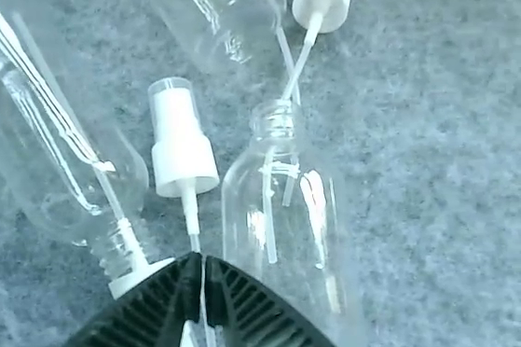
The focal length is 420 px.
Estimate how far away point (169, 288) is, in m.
0.113
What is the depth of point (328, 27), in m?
0.177
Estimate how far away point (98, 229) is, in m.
0.154
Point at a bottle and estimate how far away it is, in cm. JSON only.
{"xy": [283, 232], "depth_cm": 15.3}
